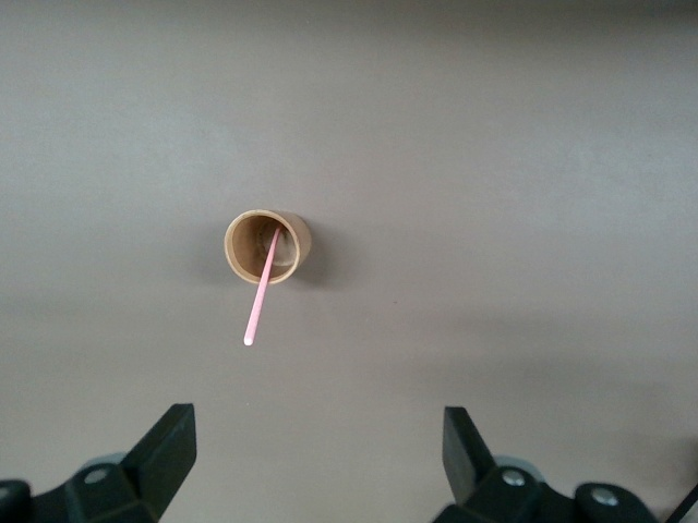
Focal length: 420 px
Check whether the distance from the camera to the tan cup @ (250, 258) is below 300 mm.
Nope
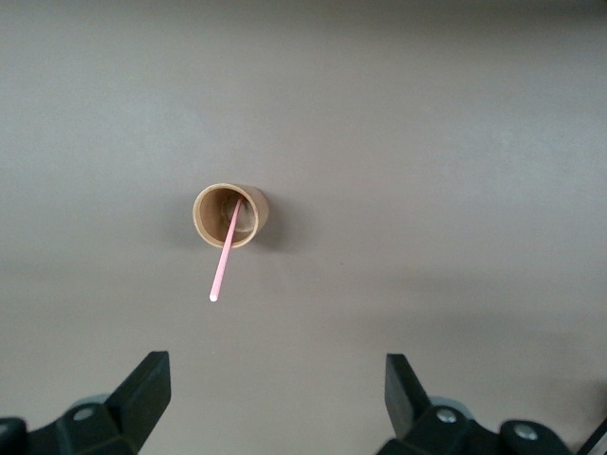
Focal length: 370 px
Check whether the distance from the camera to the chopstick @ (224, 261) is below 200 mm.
Nope
